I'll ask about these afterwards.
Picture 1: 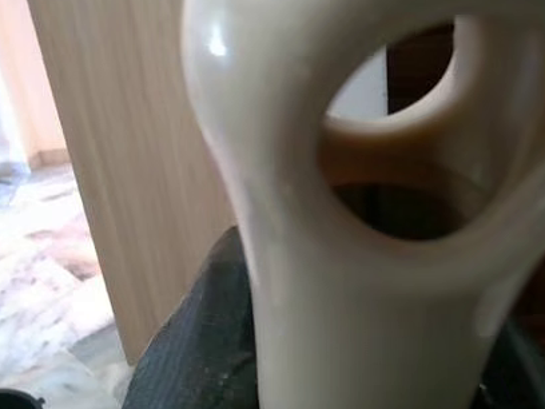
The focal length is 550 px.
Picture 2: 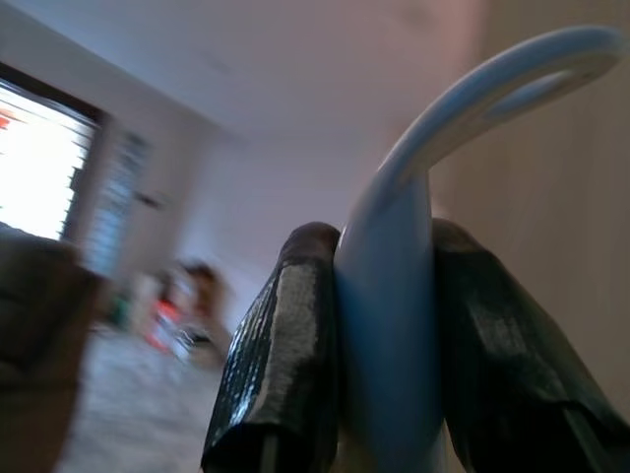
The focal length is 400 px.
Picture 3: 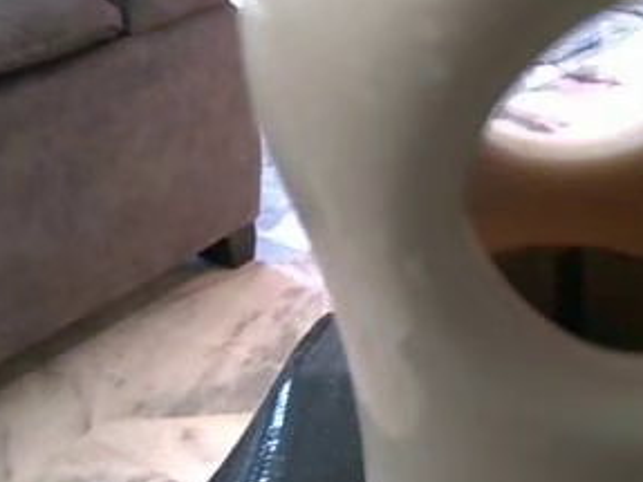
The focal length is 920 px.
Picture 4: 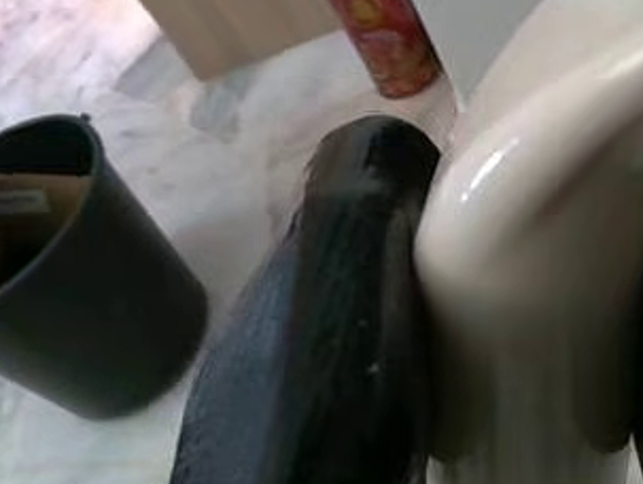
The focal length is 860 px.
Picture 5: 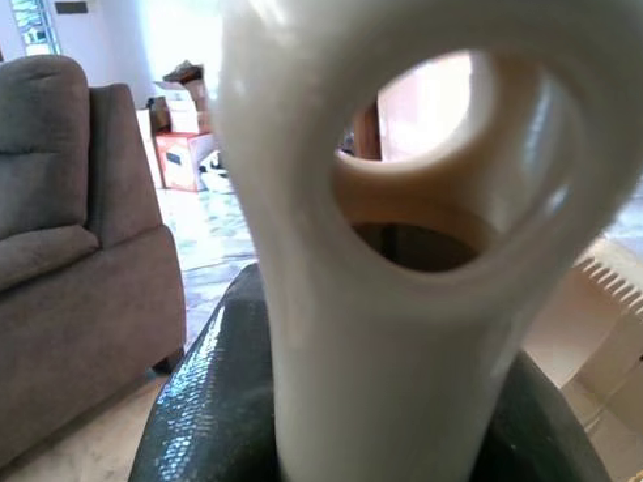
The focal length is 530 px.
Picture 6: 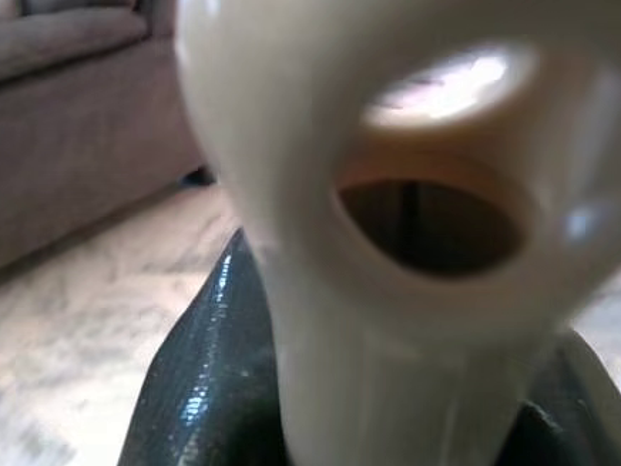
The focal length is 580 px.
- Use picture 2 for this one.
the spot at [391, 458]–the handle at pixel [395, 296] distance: 3 cm
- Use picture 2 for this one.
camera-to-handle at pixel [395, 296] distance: 7 cm
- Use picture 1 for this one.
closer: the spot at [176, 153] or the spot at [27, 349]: The spot at [176, 153]
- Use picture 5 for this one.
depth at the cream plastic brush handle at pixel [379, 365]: 7 cm
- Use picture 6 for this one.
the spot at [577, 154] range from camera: 6 cm
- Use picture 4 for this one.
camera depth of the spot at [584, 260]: 6 cm
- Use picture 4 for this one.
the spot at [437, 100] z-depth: 106 cm
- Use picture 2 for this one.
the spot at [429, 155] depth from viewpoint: 7 cm
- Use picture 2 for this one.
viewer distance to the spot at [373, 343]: 7 cm
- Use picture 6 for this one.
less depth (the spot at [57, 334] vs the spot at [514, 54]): The spot at [514, 54]
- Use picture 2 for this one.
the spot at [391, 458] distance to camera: 7 cm
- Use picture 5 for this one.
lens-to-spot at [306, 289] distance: 7 cm
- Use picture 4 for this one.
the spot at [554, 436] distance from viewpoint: 8 cm
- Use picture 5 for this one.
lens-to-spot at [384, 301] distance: 6 cm
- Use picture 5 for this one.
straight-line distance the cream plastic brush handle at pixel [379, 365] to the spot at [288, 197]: 2 cm
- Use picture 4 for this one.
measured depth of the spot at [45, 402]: 105 cm
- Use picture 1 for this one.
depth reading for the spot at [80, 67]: 99 cm
